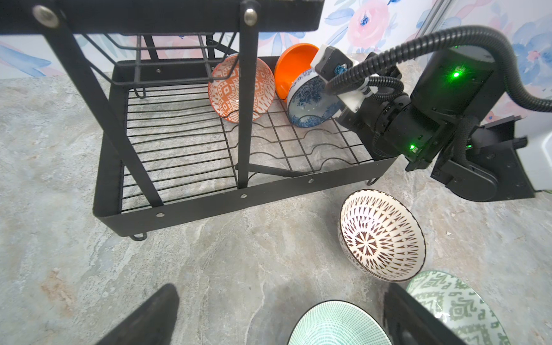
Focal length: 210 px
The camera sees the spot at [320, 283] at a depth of 28.1cm.
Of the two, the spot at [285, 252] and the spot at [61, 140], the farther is the spot at [61, 140].
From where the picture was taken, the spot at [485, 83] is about 18.9cm away.
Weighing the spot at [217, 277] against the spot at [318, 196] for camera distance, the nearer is the spot at [217, 277].
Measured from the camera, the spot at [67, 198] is 29.7cm away.
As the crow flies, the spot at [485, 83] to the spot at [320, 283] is 26.7cm.
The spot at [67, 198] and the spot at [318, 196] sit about 36.1cm from each other.
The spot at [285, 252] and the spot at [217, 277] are 9.2cm apart.
